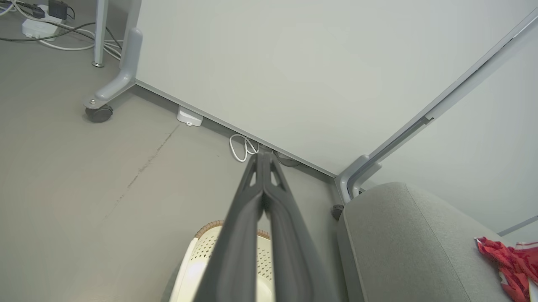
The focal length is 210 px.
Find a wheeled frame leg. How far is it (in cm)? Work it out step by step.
Pixel: (122, 83)
Edges: (91, 120), (142, 42)
Size in the image = √((142 − 91)² + (120 − 42)²) = 93 px
True size ≈ 28.1 cm
Depth = focal length × true size / size in the image = 210 × 28.1 / 93 = 63.5 cm
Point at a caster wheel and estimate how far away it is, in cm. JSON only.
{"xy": [99, 114], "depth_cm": 58.1}
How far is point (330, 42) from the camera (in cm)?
60.8
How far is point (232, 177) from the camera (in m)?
0.722
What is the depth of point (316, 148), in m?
0.858
